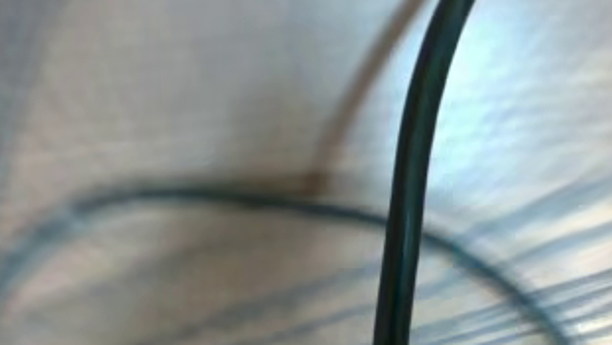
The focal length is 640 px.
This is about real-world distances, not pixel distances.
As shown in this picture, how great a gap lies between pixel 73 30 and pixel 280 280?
0.082m

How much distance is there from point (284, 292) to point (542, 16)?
0.100 metres

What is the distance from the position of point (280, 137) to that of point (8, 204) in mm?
72

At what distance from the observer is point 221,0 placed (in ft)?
0.565

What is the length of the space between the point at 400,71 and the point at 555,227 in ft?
0.195

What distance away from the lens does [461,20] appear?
6.63 inches

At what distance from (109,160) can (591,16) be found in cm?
13.2

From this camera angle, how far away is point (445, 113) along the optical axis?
0.553 ft

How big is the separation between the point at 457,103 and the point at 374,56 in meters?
0.025

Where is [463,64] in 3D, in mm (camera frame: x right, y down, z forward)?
(42, -28, 169)

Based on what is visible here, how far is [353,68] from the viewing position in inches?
6.72

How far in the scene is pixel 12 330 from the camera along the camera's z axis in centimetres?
17.6

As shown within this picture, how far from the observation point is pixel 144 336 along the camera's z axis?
0.571 feet

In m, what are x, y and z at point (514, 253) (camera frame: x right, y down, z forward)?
(0.057, 0.022, 0.168)

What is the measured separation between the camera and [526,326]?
16.8cm

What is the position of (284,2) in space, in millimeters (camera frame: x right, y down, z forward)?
(-5, -43, 171)

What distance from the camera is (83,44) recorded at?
0.174 meters

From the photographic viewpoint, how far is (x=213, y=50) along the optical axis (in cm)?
17.2
